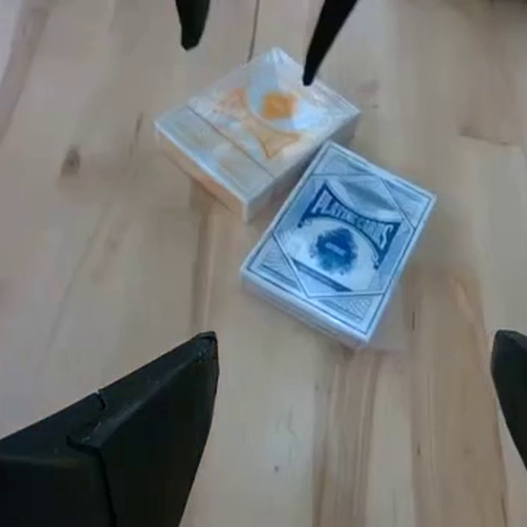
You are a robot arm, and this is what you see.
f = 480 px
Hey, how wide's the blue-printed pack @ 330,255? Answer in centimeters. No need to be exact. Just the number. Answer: 6
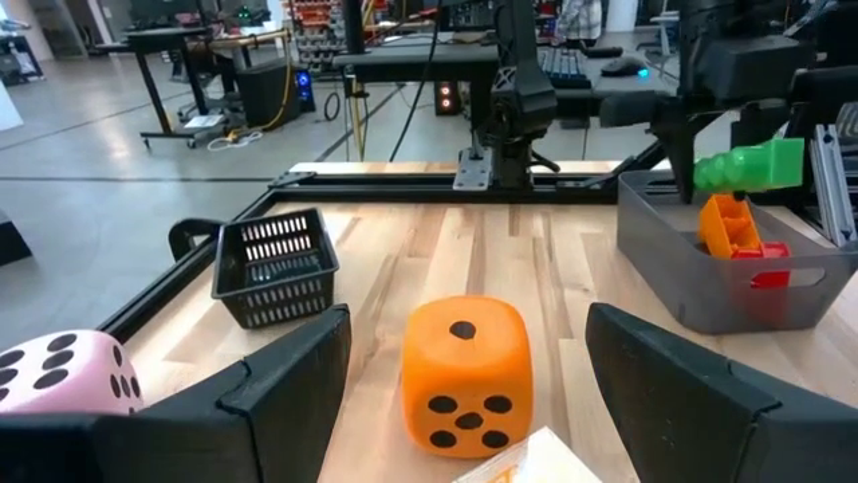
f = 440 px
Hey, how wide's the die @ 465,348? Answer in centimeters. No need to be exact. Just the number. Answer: 8
